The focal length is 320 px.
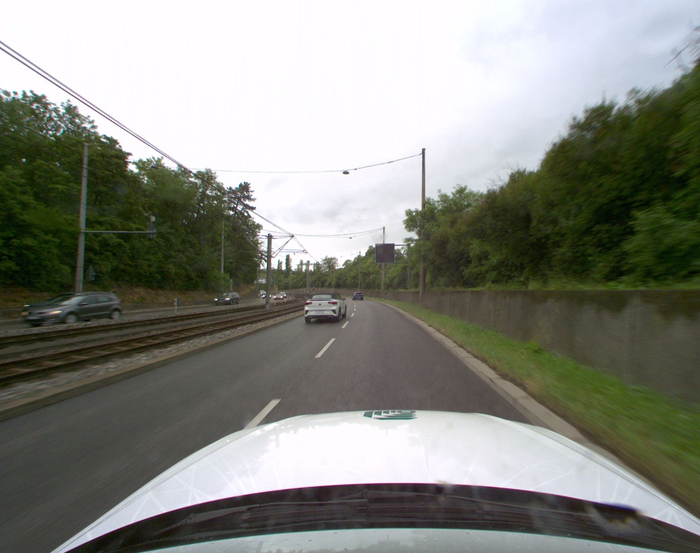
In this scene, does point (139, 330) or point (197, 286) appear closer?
point (139, 330)

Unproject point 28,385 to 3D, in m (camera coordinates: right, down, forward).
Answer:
(-5.52, 1.89, 6.17)

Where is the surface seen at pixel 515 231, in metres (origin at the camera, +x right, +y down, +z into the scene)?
(4.97, -1.31, 9.07)

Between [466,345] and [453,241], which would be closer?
[466,345]

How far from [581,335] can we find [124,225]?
34.7 metres

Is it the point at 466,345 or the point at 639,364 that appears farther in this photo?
the point at 466,345

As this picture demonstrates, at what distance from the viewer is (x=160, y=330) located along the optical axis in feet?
45.8

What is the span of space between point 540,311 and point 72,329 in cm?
1747

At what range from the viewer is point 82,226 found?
84.5 ft

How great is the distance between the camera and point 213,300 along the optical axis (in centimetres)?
4413

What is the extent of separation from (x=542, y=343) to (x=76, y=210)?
3423cm

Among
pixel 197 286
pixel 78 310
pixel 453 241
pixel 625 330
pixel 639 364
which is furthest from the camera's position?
pixel 197 286

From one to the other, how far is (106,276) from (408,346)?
29.2 m

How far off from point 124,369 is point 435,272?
21.6 metres

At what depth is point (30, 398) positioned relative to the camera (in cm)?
499

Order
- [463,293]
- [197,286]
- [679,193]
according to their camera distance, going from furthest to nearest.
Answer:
[197,286] → [463,293] → [679,193]

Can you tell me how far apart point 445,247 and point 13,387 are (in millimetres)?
16366

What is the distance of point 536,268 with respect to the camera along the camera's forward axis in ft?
34.0

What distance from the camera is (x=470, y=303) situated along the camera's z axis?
1121 centimetres

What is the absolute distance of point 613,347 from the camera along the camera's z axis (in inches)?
162

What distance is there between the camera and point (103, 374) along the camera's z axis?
20.7 feet

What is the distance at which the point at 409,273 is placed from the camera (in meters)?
36.5

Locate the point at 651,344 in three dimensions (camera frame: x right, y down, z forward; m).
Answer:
(3.73, 0.82, 3.50)
